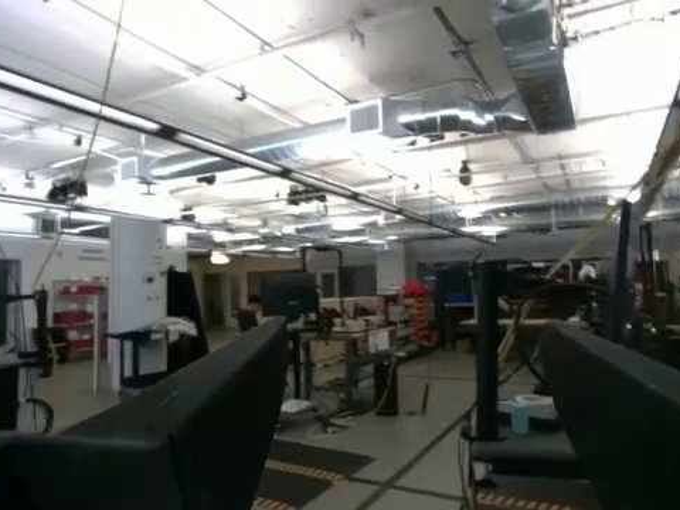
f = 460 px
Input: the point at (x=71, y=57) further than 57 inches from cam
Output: Yep.
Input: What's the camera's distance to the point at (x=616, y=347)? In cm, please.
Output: 8.4 centimetres.
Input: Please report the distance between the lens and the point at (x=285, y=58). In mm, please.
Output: 3466 millimetres.
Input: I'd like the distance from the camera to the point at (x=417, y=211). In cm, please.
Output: 541.0 centimetres.
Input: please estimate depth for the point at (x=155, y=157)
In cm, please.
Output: 503.3 centimetres.
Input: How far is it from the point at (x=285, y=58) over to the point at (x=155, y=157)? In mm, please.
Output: 2247 millimetres.
